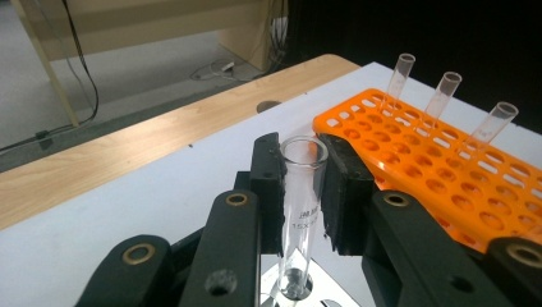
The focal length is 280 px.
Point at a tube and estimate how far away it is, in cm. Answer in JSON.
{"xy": [407, 59], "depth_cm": 27.3}
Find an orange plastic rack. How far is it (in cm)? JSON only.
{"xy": [478, 193], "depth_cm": 23.9}
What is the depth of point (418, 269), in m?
0.051
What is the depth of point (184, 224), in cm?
24.8
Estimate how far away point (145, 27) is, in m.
1.290
